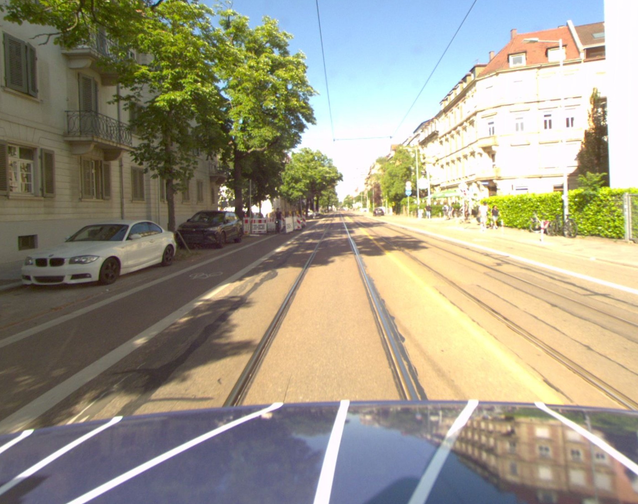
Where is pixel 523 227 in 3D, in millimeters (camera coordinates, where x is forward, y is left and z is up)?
(20006, -11328, 1347)

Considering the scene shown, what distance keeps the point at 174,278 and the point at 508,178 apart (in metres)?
37.5

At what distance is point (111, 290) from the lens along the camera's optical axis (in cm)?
889

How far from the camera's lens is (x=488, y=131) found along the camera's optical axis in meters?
39.3

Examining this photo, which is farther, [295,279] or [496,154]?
[496,154]

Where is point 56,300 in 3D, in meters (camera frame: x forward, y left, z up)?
(8.05, 5.14, -0.92)

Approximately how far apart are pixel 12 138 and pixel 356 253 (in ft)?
37.9

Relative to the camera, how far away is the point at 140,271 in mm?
10005

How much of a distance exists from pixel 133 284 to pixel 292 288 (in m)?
3.98

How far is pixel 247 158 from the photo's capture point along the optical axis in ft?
72.4

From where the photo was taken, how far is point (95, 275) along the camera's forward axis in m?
8.38

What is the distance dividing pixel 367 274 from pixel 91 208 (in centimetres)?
1268

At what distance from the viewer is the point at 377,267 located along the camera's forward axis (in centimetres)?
998

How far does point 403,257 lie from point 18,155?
1277 cm

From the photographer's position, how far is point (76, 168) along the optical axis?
1513 centimetres

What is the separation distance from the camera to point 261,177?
27.6 metres

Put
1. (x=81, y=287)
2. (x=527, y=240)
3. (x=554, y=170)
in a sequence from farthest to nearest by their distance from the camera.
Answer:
1. (x=554, y=170)
2. (x=527, y=240)
3. (x=81, y=287)

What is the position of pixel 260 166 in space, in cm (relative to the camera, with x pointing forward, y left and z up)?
(2829, 422, 646)

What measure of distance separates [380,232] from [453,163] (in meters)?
34.5

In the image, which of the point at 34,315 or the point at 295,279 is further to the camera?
the point at 295,279

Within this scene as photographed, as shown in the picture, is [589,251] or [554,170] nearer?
[589,251]

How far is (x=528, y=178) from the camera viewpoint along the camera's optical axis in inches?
1466

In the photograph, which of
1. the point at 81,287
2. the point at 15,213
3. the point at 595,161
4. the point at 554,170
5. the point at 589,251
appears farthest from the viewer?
the point at 554,170
